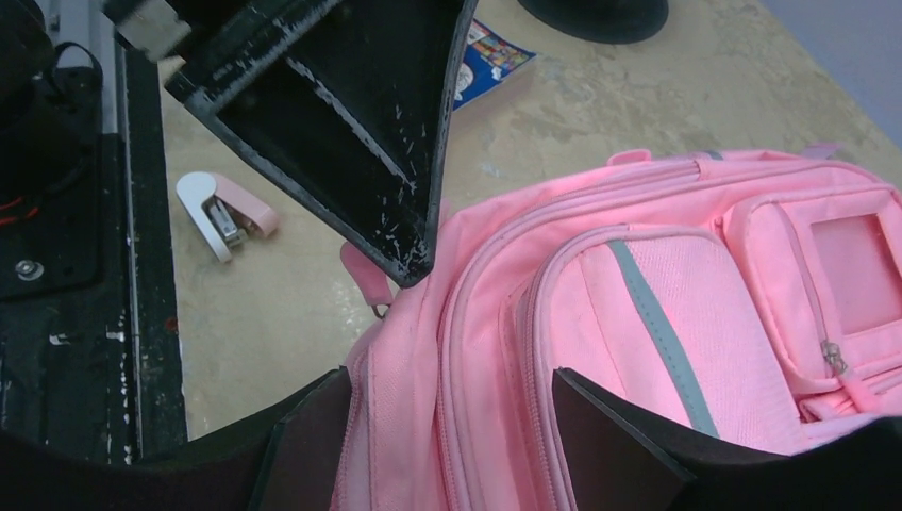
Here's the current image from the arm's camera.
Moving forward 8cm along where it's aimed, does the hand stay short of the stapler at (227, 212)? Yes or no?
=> Yes
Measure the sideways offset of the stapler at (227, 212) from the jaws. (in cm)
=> 15.7cm to the left
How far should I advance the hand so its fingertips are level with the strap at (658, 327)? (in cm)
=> 3.7cm
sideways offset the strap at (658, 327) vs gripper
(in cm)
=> 8.5cm to the right
